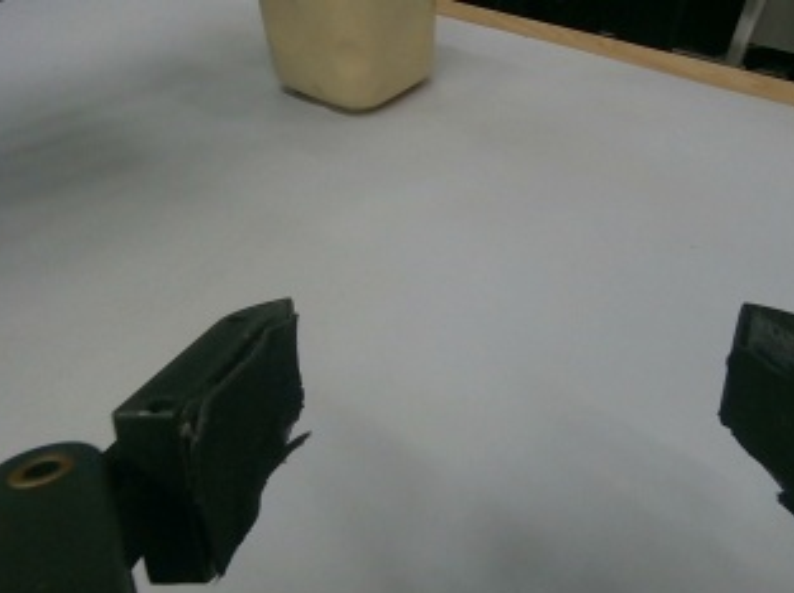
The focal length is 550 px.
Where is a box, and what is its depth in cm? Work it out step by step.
Position in the image: (351, 49)
Edges: (272, 55), (432, 55)
Span in pixels = 432 - 272 = 160 px
Actual span ~ 9.5 cm
Depth = focal length * actual span / span in pixels = 550 * 9.5 / 160 = 32.7 cm
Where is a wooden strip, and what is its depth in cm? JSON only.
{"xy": [703, 69], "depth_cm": 44.1}
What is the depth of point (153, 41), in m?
0.406
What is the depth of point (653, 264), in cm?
23.8
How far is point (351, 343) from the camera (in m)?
0.204
